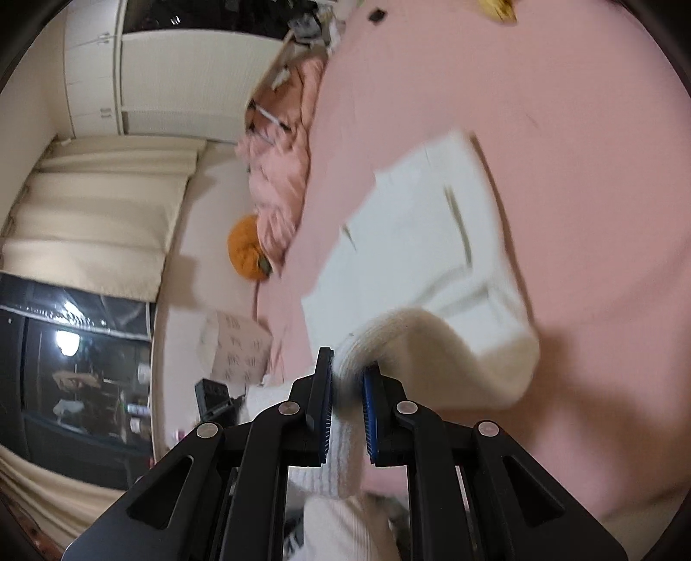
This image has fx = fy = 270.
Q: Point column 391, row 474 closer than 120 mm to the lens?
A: no
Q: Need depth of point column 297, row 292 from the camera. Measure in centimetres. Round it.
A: 85 cm
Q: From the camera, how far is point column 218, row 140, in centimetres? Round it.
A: 167 cm
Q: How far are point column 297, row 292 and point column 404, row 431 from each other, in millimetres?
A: 794 mm
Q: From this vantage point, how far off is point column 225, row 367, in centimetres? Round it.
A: 99 cm
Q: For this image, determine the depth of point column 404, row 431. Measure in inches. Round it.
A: 3 in
